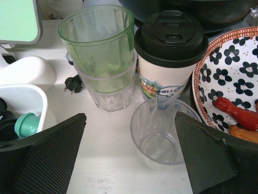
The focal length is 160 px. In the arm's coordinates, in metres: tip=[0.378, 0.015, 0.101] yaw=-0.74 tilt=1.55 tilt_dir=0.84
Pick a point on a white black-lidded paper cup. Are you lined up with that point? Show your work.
White black-lidded paper cup: at (169, 60)
Where the gripper would land if lowered straight down: (129, 151)
Error right in the image: about 0.047 m
Error up in the image: about 0.057 m
Image right, in the arm's axes = (cos(yaw), sin(yaw)) = (cos(-0.74), sin(-0.74)) = (0.738, -0.674)
Image up, in the arm's axes = (-sin(yaw), cos(yaw)) = (0.674, 0.738)
Move = error right * image right + error up * image up = 0.047 * (0.738, -0.674) + 0.057 * (0.674, 0.738) = (0.073, 0.010) m
Goal = tip + move = (0.378, 0.015) + (0.073, 0.010) = (0.451, 0.025) m
Length of the move = sqrt(0.073^2 + 0.010^2) = 0.074 m
Lined up (within 0.02 m)? 0.074 >= 0.02, so no
